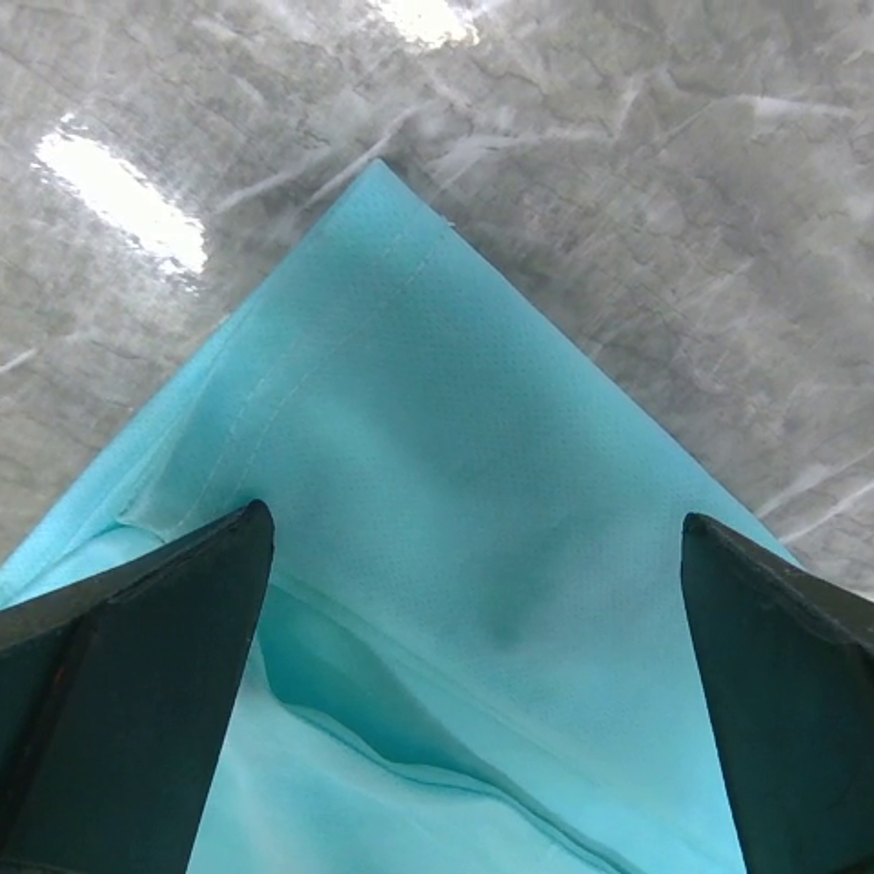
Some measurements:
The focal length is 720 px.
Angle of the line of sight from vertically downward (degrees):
24 degrees
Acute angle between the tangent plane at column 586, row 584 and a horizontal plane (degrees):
3 degrees
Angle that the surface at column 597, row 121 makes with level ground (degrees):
0 degrees
